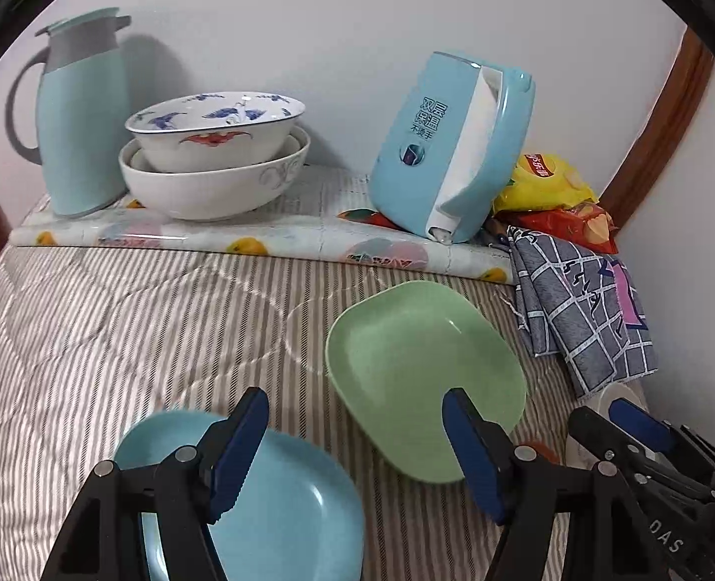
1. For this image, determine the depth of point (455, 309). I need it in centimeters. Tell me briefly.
I'd say 25.3 centimetres.
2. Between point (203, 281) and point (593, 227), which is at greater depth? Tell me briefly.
Point (593, 227), by depth.
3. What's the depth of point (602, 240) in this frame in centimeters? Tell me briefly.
I'd estimate 29.7 centimetres.
